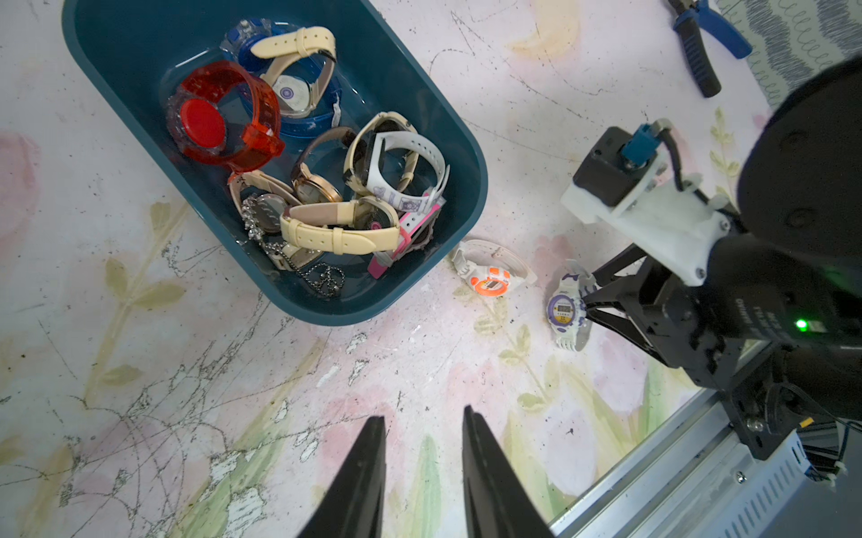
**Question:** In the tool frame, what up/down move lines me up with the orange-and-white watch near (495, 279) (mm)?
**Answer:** Down 29 mm.

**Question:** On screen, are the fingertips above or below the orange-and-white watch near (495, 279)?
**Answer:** Below.

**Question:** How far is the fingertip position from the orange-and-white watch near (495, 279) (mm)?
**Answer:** Approx. 155 mm.

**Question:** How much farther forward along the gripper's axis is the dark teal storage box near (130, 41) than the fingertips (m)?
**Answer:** Approx. 0.171 m.

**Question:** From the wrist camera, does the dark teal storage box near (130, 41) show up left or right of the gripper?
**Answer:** Left.

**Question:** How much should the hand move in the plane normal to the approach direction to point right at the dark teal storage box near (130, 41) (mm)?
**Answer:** Left 189 mm, then up 119 mm.

